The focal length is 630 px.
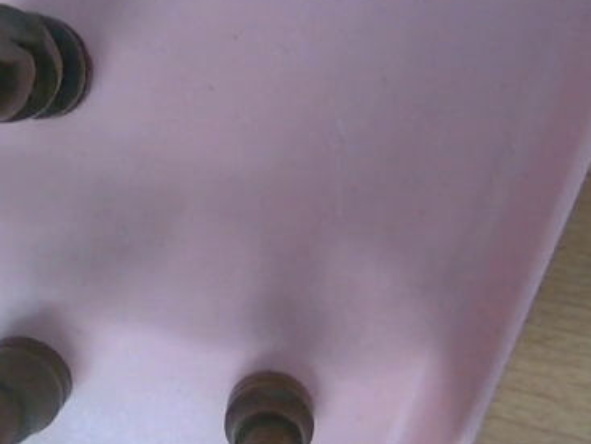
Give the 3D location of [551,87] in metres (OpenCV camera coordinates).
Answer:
(0.040, -0.021, 0.105)

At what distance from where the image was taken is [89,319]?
11.4 centimetres

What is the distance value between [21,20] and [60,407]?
69 mm

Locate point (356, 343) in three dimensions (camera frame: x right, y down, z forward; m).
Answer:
(0.011, 0.022, 0.115)

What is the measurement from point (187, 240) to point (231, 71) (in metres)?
0.030

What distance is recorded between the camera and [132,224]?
111 millimetres

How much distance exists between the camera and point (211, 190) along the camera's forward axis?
0.109 metres

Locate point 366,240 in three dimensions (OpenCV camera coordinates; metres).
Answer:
(0.012, 0.003, 0.111)

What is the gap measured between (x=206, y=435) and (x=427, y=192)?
0.203ft

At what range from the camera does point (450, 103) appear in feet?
0.349

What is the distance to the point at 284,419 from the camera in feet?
0.347

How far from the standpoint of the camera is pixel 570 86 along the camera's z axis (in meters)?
0.103

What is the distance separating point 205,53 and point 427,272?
0.174 ft

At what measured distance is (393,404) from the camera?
118 mm

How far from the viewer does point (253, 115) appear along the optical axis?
107mm

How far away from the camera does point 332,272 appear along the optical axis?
11.2 cm

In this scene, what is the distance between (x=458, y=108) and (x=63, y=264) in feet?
0.241
